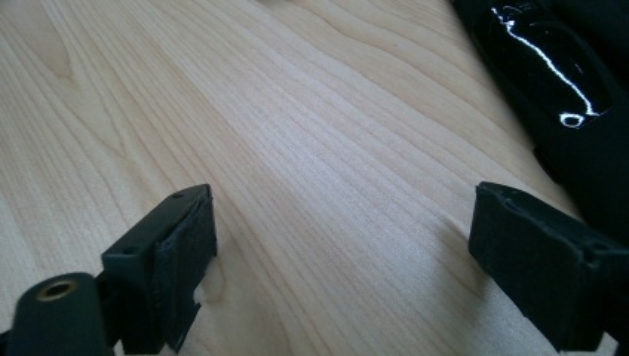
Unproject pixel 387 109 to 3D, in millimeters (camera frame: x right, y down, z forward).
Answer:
(29, -27, 128)

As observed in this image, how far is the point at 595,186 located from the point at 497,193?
0.049 metres

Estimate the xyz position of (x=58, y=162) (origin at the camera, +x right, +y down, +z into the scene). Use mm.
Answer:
(-93, -6, 117)

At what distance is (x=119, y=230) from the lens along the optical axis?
0.342 feet

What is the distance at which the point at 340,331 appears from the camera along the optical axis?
0.090 metres

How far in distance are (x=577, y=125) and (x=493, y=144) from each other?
0.025 m

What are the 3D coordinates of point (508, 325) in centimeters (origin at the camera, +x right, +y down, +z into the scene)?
(5.5, 4.2, 9.0)

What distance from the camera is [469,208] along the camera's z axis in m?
0.108

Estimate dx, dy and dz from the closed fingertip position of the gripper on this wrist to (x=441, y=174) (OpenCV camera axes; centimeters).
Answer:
(3.6, -0.8, 0.2)

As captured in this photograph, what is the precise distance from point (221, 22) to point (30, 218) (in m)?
0.112

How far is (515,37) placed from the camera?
0.127 metres

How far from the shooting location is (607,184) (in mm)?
98

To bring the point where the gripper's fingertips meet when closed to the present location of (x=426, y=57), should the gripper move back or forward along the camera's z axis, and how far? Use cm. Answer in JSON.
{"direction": "forward", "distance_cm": 3.1}

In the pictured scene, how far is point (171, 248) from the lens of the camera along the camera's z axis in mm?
63

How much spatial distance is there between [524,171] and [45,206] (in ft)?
0.547

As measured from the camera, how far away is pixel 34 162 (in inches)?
4.59

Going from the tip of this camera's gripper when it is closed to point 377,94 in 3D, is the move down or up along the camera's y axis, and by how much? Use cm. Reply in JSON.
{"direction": "up", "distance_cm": 4.1}

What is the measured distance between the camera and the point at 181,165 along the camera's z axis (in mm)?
116

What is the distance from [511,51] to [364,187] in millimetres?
83

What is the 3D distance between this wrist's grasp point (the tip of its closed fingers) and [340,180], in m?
0.006

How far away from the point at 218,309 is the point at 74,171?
2.92 inches

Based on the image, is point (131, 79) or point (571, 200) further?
point (131, 79)

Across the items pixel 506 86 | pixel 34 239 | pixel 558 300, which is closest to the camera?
pixel 558 300

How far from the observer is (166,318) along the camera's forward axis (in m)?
0.062

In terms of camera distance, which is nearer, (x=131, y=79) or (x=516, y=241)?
(x=516, y=241)

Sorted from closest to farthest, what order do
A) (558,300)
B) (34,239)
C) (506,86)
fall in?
(558,300) < (34,239) < (506,86)
